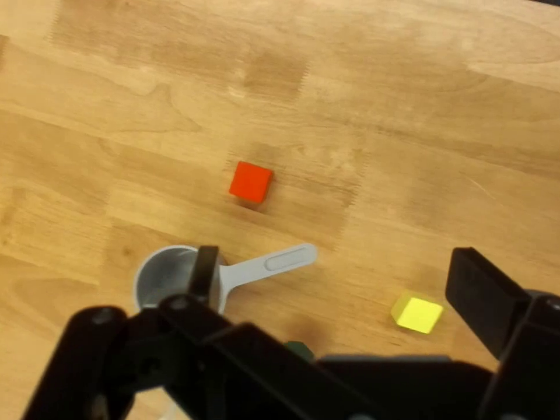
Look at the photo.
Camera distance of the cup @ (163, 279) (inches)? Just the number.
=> 17.1
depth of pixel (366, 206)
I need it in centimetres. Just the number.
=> 42.2
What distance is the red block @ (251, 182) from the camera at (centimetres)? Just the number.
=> 40.0
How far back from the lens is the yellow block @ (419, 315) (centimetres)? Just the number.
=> 39.0
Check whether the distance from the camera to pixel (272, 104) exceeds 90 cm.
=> No.
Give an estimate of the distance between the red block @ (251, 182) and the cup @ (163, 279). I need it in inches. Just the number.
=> 5.5
